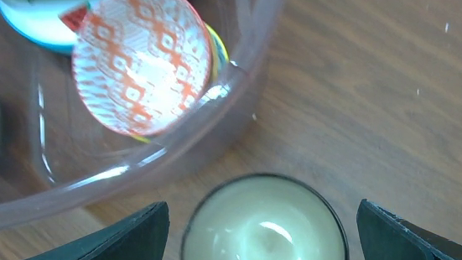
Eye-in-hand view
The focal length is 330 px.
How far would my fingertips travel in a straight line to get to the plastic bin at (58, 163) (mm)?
~304 mm
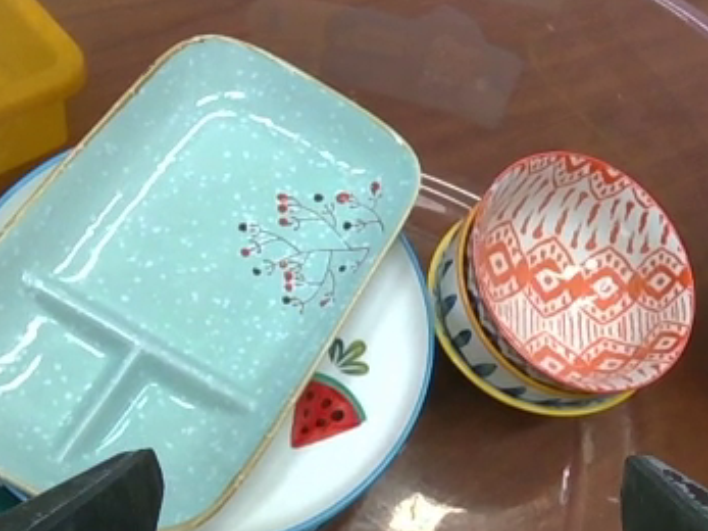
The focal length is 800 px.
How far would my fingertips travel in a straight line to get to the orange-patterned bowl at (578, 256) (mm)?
~286 mm
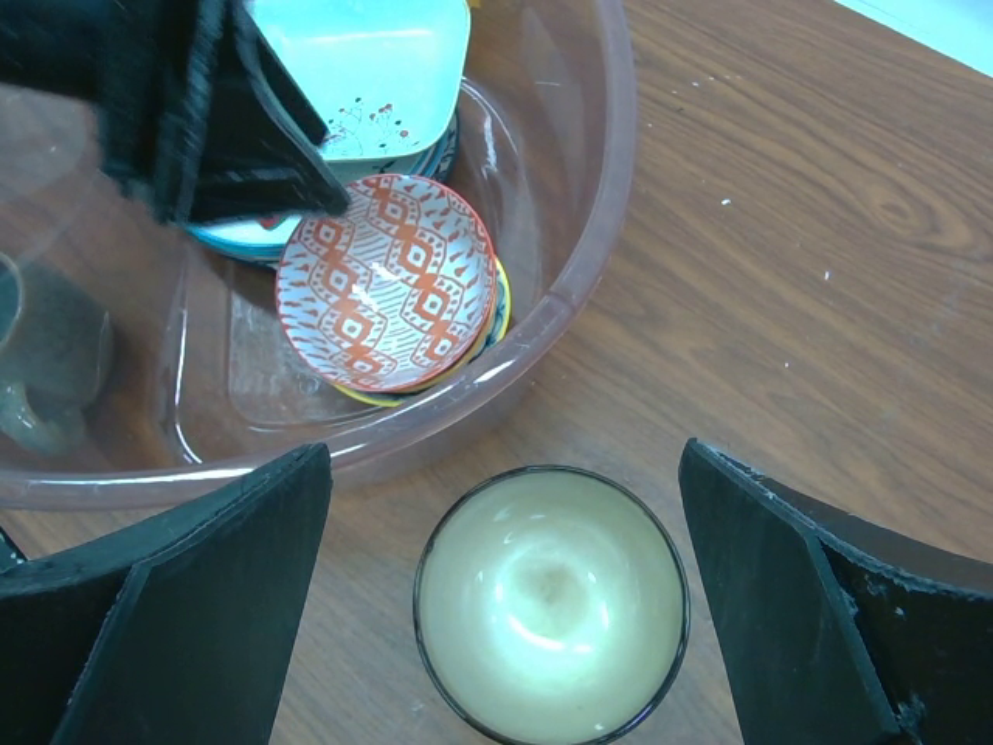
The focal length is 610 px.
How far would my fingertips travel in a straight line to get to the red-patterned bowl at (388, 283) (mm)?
~235 mm
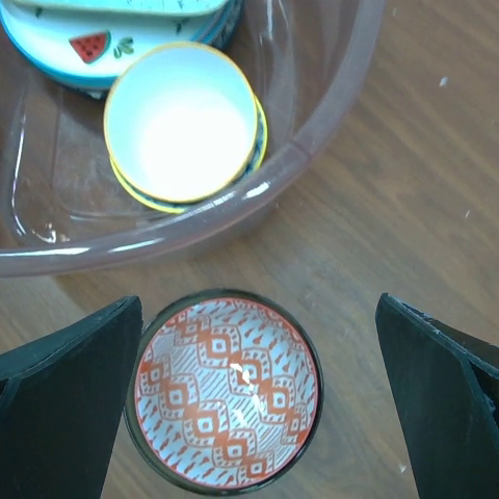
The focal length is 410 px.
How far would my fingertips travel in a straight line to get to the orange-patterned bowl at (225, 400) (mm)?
~181 mm
